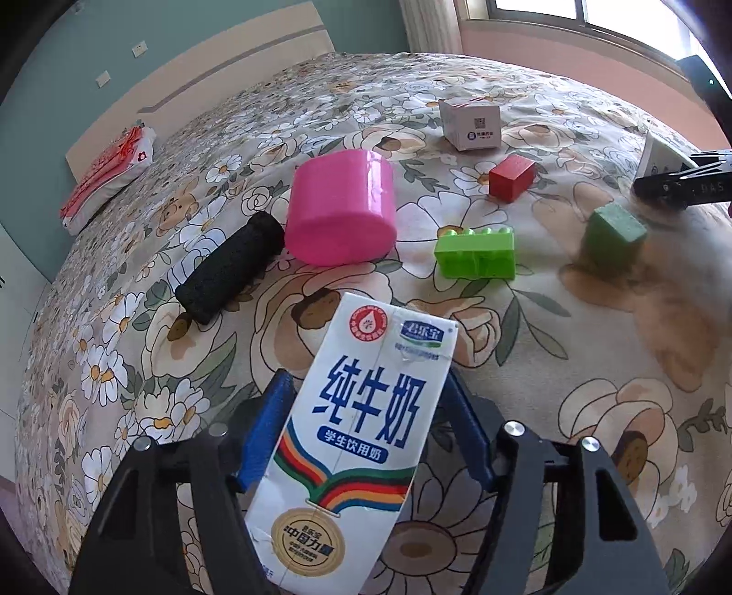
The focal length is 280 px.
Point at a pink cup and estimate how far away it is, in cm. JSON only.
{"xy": [341, 213], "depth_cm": 13.7}
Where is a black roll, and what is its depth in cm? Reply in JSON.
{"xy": [231, 266], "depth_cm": 16.5}
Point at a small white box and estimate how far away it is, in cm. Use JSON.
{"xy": [471, 120], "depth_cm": 19.7}
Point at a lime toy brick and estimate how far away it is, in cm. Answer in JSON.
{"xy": [476, 253], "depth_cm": 13.7}
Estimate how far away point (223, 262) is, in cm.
16.5
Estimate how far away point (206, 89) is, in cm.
102.9
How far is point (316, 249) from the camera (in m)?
0.15
